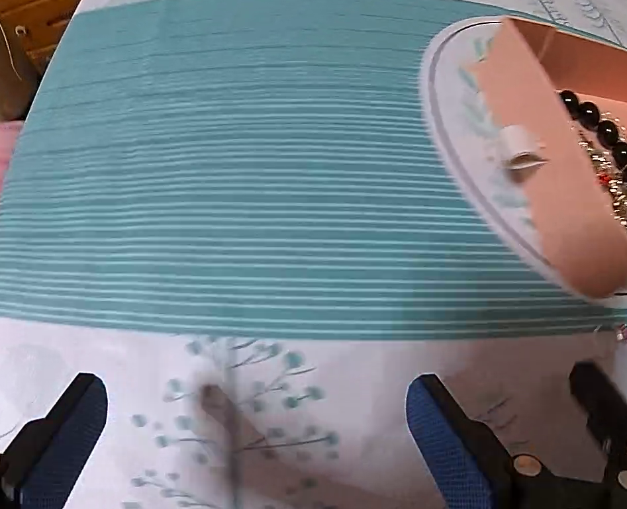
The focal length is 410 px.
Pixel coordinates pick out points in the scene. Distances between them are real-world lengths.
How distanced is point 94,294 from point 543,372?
0.198 metres

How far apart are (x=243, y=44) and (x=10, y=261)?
0.175m

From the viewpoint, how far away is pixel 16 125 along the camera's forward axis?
0.395 metres

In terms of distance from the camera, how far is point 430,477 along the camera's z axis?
0.444ft

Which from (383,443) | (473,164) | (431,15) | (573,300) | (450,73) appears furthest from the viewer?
(431,15)

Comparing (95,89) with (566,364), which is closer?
(566,364)

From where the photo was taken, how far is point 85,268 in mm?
162

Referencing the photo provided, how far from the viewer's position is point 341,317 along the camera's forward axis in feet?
0.516

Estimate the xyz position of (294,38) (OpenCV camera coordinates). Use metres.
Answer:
(-0.007, -0.126, 0.215)

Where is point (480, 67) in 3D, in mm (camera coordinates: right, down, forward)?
(98, -105, 201)

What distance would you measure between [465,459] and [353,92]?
6.93 inches

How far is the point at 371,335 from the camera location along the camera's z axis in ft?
0.509

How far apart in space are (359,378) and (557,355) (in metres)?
0.091

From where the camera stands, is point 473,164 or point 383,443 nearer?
point 383,443

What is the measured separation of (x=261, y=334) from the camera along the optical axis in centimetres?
15.4

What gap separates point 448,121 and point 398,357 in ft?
0.397

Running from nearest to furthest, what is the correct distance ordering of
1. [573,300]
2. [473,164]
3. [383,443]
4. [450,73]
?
1. [383,443]
2. [573,300]
3. [473,164]
4. [450,73]

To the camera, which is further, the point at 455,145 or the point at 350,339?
the point at 455,145

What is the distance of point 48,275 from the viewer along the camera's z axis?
0.523 ft

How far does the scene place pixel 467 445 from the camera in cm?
8.1

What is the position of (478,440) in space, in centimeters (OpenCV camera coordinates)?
(4.0, 4.2, 8.3)

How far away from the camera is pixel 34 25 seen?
732mm

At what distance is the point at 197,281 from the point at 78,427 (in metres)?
0.085
